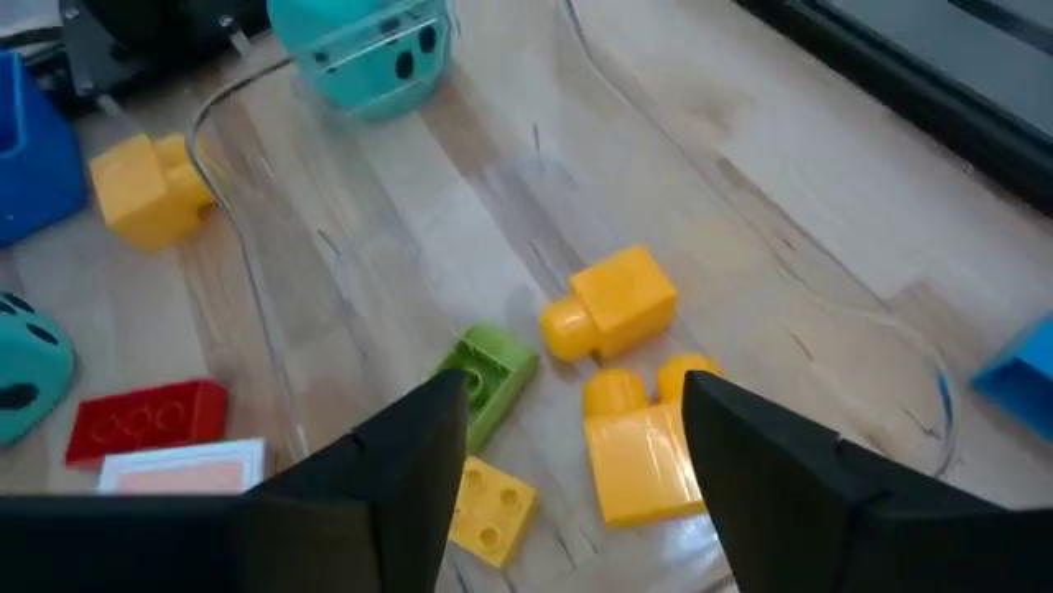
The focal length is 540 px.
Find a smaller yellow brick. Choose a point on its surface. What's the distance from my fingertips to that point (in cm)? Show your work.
Where the fingertips would meet: at (579, 389), depth ≈ 10.9 cm
Smaller yellow brick: at (496, 504), depth ≈ 21.3 cm
Forward = object depth − fingertip depth = 21.3 − 10.9 = 10.4 cm
Right of the fingertips ≈ -2.3 cm
Down from the fingertips ≈ 6.4 cm
Distance = √(forward² + right² + down²) = √(10.4² + (-2.3)² + 6.4²) = 12.4 cm
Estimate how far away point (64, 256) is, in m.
0.341
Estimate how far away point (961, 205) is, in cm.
27.1
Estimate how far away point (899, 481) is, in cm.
6.3
